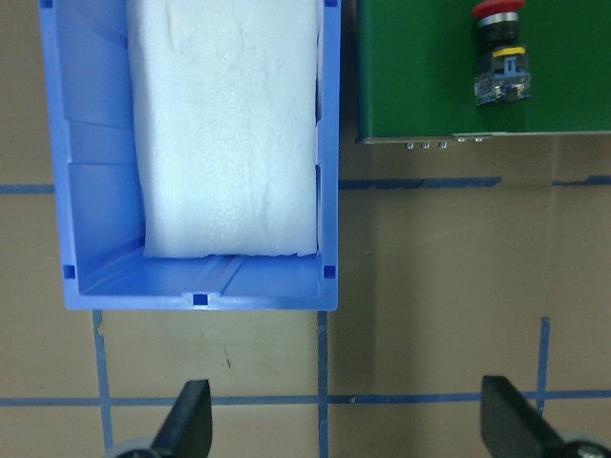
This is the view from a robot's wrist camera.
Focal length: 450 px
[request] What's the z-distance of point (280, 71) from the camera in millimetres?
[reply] Estimated at 404mm.
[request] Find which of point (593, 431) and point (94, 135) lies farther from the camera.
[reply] Point (593, 431) is further away.
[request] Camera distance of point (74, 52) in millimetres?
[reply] Approximately 329mm.
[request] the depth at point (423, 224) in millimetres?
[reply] About 467mm.
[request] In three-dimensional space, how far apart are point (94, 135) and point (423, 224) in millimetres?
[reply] Close to 319mm.
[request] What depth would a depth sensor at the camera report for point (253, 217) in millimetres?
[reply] About 430mm from the camera.
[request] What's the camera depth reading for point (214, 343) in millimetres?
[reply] Around 491mm.
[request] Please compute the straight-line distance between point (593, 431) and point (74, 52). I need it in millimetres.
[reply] About 653mm apart.
